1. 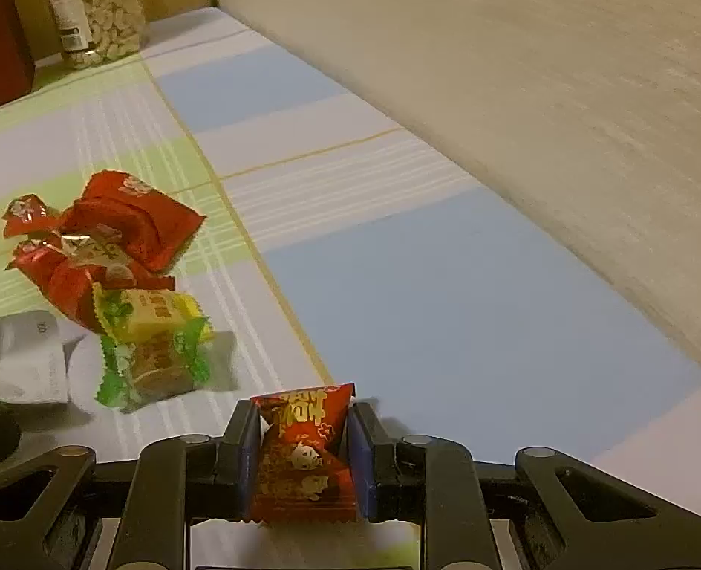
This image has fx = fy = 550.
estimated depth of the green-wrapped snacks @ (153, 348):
19 cm.
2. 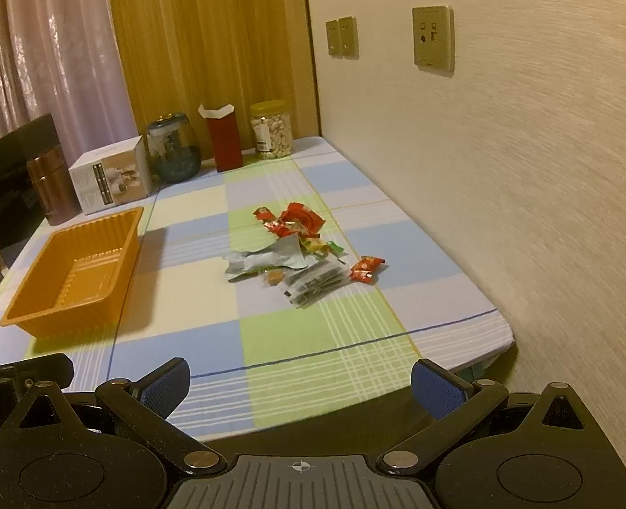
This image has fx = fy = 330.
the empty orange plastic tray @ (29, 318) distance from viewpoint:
34 cm.
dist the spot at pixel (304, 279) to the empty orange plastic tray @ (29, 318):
39 cm.
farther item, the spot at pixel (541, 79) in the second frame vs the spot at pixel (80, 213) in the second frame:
The spot at pixel (80, 213) in the second frame.
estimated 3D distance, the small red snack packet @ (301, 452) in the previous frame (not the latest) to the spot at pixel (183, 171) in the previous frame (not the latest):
23 cm.
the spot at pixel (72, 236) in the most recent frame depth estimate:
54 cm.
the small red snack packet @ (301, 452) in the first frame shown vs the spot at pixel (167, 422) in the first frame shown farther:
The spot at pixel (167, 422) in the first frame shown.
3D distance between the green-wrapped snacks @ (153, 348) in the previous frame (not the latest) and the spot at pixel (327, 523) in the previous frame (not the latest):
9 cm.
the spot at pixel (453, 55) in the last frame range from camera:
33 cm.
